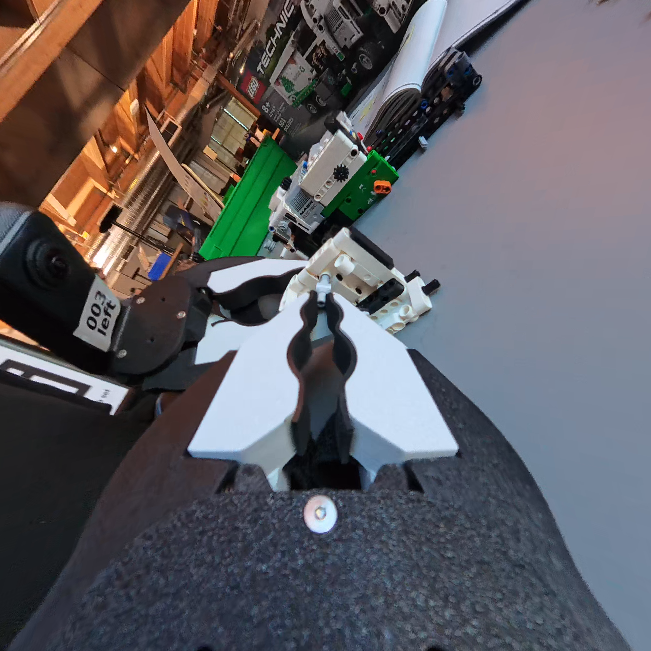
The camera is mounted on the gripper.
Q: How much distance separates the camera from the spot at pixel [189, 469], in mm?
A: 61 mm
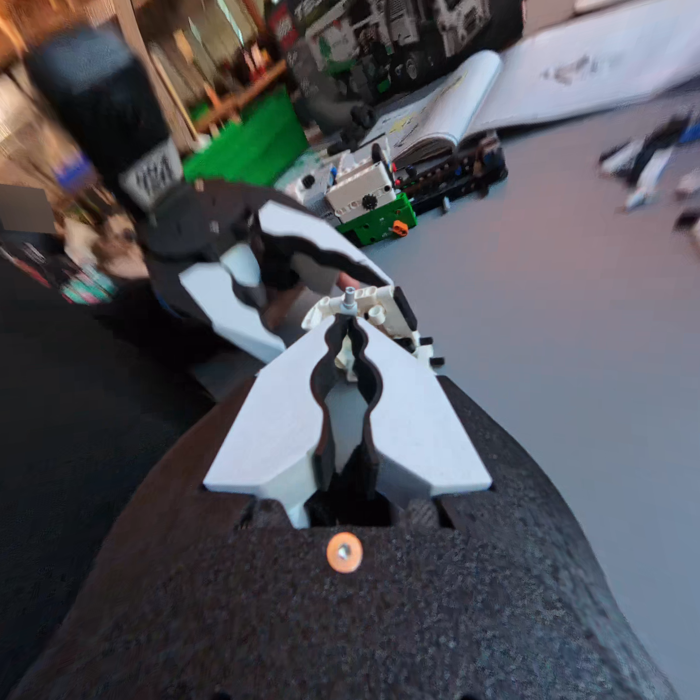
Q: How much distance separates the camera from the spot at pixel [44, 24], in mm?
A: 3222 mm
